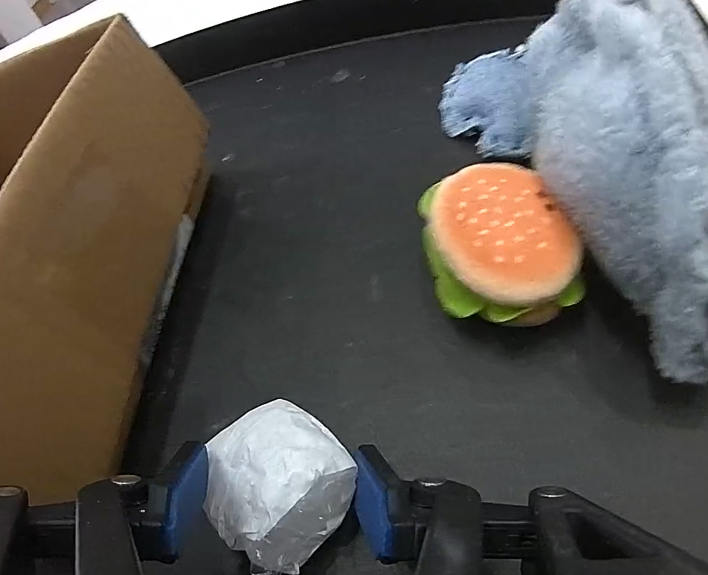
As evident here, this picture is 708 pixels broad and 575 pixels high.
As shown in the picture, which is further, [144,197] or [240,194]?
[240,194]

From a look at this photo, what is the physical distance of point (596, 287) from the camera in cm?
18.3

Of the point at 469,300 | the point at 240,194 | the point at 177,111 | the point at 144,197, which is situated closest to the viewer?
the point at 469,300

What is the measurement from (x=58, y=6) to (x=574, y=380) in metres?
3.157

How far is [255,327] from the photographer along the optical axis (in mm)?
211

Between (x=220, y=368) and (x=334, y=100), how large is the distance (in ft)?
0.513

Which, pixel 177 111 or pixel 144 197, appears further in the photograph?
pixel 177 111

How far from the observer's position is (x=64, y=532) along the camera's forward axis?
8.0 cm

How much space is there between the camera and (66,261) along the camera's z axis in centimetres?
15.8

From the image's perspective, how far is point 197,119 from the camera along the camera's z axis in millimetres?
235

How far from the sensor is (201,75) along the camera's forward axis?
33.1 centimetres

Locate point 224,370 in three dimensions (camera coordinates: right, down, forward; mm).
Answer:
(-48, 31, 203)

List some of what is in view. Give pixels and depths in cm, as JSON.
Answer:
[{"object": "blue cloth", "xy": [486, 107], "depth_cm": 22.8}, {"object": "plush burger", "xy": [508, 241], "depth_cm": 16.8}, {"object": "box", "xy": [27, 308], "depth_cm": 14.1}, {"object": "tray", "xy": [340, 353], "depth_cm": 19.5}, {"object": "blue fluffy toy", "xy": [653, 166], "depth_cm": 12.6}]

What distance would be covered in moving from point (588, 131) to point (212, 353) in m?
0.155

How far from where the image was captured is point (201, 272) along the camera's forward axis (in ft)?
0.780

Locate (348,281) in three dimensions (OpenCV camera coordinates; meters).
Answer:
(-0.002, -0.002, 0.213)

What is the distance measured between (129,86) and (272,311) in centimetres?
10.6

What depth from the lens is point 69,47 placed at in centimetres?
21.6
